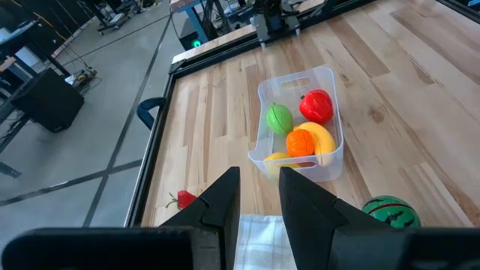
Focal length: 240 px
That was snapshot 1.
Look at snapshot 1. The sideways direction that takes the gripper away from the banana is left.
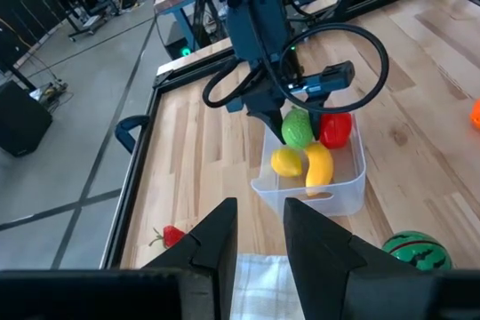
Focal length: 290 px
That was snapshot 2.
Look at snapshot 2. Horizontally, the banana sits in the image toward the right.
